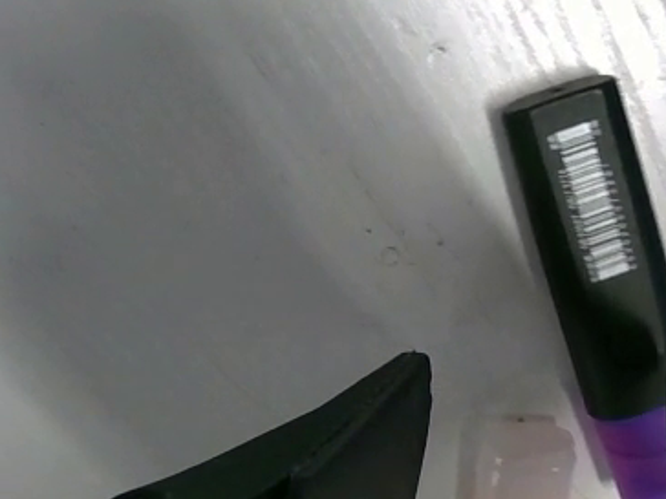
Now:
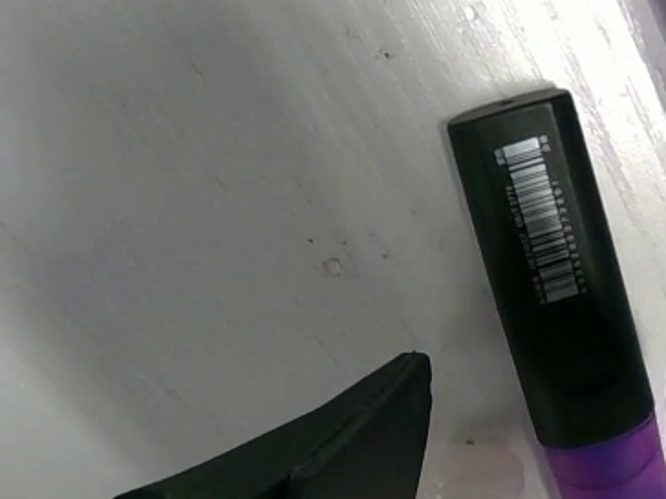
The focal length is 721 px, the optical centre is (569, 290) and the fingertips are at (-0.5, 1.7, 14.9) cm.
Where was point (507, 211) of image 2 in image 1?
[560, 194]
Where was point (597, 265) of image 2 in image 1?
[644, 243]
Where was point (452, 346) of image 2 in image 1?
[506, 325]
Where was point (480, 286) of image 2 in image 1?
[532, 267]
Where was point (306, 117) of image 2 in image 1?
[365, 111]
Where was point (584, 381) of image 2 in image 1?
[630, 354]
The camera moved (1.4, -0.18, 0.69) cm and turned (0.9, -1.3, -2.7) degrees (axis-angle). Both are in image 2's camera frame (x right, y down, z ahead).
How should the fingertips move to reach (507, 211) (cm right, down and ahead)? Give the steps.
In image 1: (560, 194)
Lens distortion: small
With the camera's turn undone = (560, 194) rotated by (-0.9, 1.3, 2.7) degrees = (581, 206)
Shift in x = 581 - 507 = 74 px
Pixels from centre = 581 - 569 = 12 px
Depth = (focal length * move right - pixels from centre * move ahead) / shift = (721 * 1.4 - 12 * 0.69) / 74 = (1009.4 - 8.28) / 74 = 1001.12 / 74 = 13.5 cm
Right of the camera = (x - centre x) * depth / focal length = (507 - 569) * 13.5 / 721 = -1.2 cm
Down from the camera = (y - centre y) * depth / focal length = (211 - 290) * 13.5 / 721 = -1.5 cm
From the fingertips = (right, down, depth) - fingertips = (-1.2, -1.5, 13.5) - (-0.5, 1.7, 14.9) = (-0.7, -3.2, -1.4) cm
Between the fingers? no
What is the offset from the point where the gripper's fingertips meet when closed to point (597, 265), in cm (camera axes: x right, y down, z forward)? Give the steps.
In image 1: (644, 243)
Lens distortion: small
With the camera's turn undone = (644, 243) rotated by (-0.9, 1.3, 2.7) degrees = (662, 258)
Shift in x = 662 - 597 = 65 px
Pixels from centre = 662 - 569 = 93 px
Depth = (focal length * move right - pixels from centre * move ahead) / shift = (721 * 1.4 - 93 * 0.69) / 65 = (1009.4 - 64.17) / 65 = 945.23 / 65 = 14.5 cm
Right of the camera = (x - centre x) * depth / focal length = (597 - 569) * 14.5 / 721 = 0.6 cm
Down from the camera = (y - centre y) * depth / focal length = (265 - 290) * 14.5 / 721 = -0.5 cm
From the fingertips = (right, down, depth) - fingertips = (0.6, -0.5, 14.5) - (-0.5, 1.7, 14.9) = (1.1, -2.2, -0.4) cm
Between the fingers? maybe
